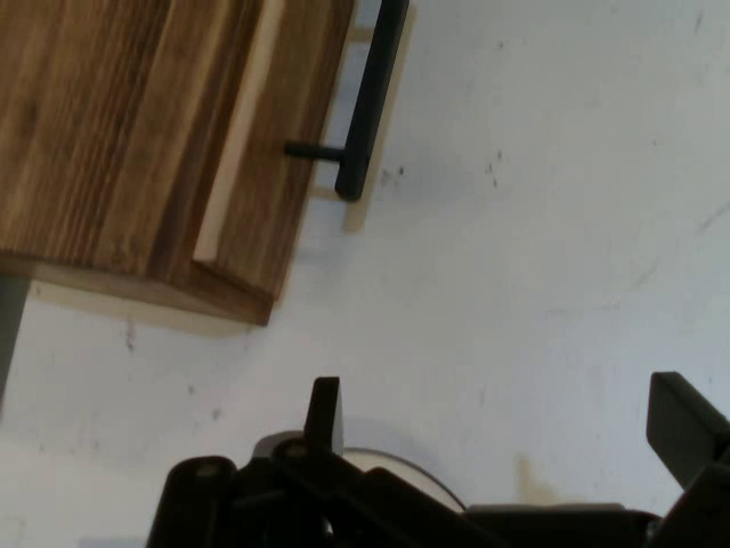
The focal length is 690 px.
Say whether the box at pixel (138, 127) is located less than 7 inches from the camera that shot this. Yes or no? no
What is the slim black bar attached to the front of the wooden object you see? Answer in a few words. A handle
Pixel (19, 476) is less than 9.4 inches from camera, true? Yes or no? no
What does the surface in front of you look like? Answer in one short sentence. It is a white, flat surface with scattered marks and scuffs.
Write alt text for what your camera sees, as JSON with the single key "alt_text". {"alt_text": "A brown wooden box or drawer unit with a black bar handle on a scuffed white surface, with dark gripper fingers in the foreground."}
